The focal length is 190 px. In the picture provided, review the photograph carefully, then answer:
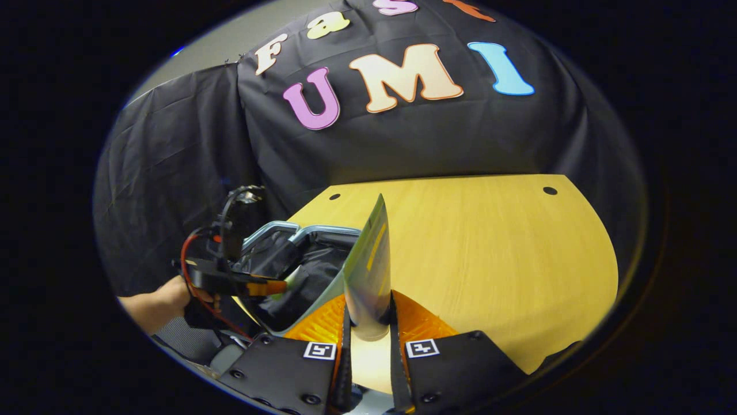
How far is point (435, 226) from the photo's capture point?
1.500 feet

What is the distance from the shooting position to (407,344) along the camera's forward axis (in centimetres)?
6.4

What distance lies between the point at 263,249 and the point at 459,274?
573 millimetres

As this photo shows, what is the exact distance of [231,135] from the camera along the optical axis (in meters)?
0.685

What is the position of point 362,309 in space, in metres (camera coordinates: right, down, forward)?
(-0.004, 0.061, 0.088)

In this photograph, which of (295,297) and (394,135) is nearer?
(295,297)

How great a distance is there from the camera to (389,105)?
0.561 meters

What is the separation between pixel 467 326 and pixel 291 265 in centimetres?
42.5

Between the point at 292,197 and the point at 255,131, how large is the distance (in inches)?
19.93

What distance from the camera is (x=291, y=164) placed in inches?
34.82

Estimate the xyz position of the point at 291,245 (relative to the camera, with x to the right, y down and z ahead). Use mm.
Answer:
(-210, 100, 457)

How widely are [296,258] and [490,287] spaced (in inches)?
18.06

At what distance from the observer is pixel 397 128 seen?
24.14 inches

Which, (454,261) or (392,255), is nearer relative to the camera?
(454,261)

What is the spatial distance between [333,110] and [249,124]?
0.563m

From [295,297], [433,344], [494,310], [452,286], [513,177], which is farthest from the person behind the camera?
[513,177]

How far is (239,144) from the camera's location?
2.454 ft

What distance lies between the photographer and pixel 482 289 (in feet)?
0.855

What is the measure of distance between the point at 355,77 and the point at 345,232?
2.108 ft

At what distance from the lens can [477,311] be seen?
0.228 meters

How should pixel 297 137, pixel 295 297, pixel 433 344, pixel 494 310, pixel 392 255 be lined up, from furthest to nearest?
pixel 297 137
pixel 392 255
pixel 295 297
pixel 494 310
pixel 433 344

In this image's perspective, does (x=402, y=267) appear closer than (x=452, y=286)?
No

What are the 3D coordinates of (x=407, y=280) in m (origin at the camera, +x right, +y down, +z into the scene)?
(0.077, 0.155, 0.340)
